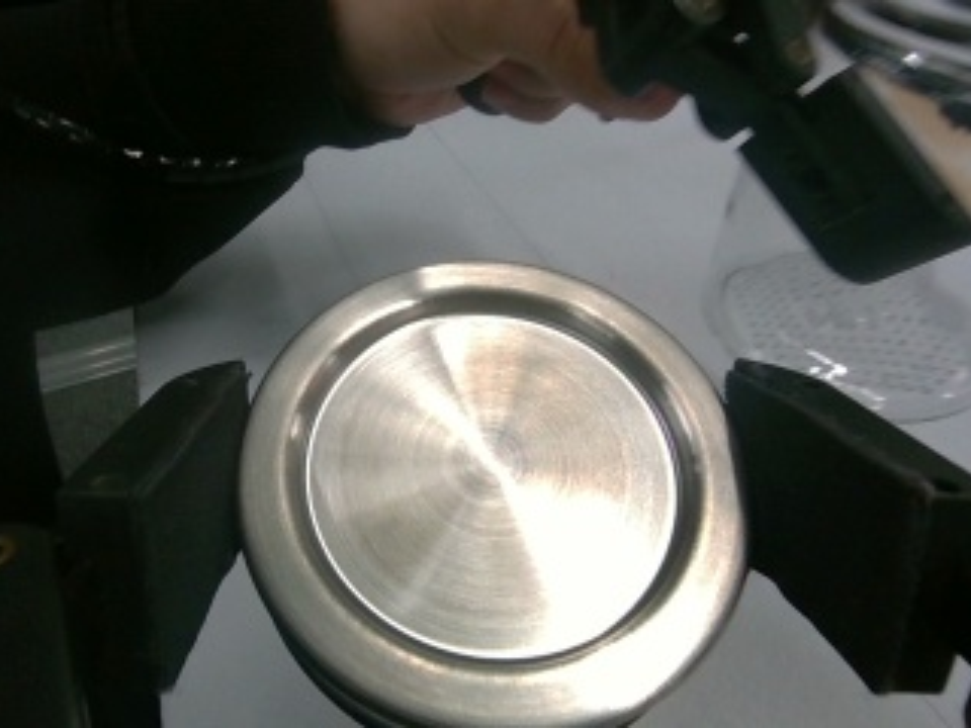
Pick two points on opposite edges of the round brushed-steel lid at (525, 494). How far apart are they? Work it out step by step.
True span: about 5.8 cm
Edges: (244, 494), (738, 494)
Apparent span = 738 - 244 = 494 px
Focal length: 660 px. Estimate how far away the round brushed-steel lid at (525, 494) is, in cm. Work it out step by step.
Depth = focal length * true span / apparent span = 660 * 5.8 / 494 = 7.7 cm
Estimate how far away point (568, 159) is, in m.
0.406
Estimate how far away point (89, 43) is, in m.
0.210
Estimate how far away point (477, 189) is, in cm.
38.5
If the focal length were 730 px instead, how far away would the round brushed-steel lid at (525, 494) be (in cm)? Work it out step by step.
Depth = focal length * true span / apparent span = 730 * 5.8 / 494 = 8.6 cm
